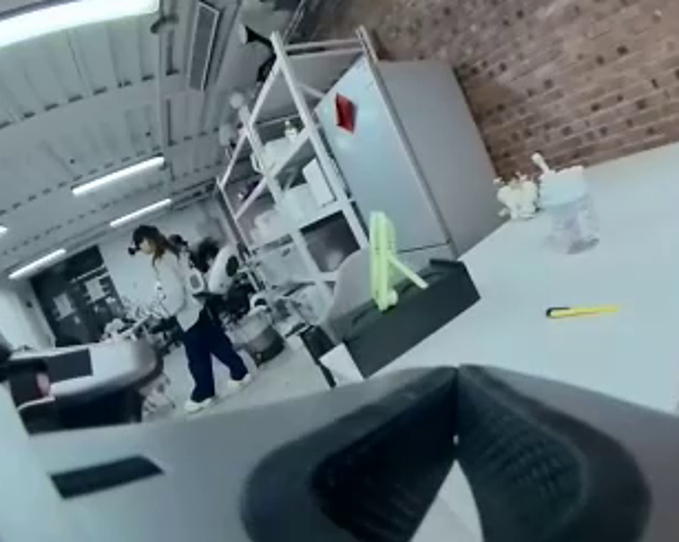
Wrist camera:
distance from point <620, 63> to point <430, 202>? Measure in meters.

~1.0 m

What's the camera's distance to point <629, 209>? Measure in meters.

~0.5 m

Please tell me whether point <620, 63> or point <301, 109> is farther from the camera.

Point <301, 109>

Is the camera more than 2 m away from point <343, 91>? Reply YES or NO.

NO

